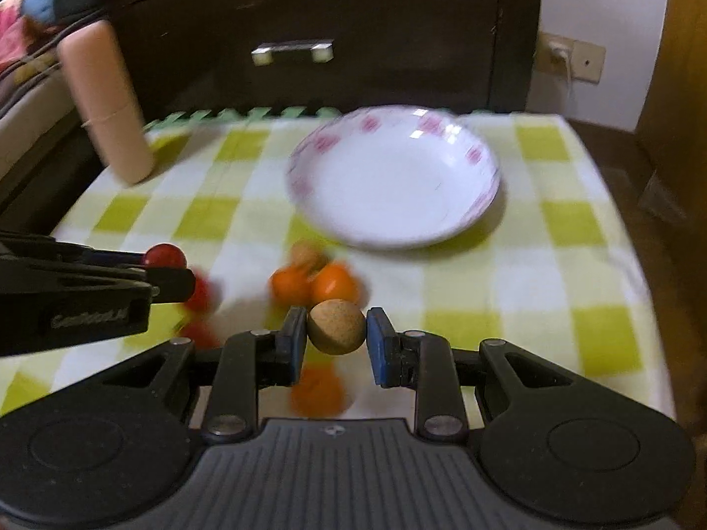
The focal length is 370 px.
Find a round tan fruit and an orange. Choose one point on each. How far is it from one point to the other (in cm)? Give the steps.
Round tan fruit: pixel (336, 327), depth ≈ 13.5 cm
Orange: pixel (319, 389), depth ≈ 20.0 cm
Difference across the image ≈ 5.6 cm
Depth difference = 20.0 − 13.5 = 6.5 cm
Straight-line distance = √(difference across the image² + depth difference²) = √(5.6² + 6.5²) = 8.6 cm
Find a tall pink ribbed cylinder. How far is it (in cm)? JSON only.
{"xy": [105, 101], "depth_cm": 31.1}
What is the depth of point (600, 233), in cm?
26.8
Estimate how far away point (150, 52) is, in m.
0.430
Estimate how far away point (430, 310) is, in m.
0.252
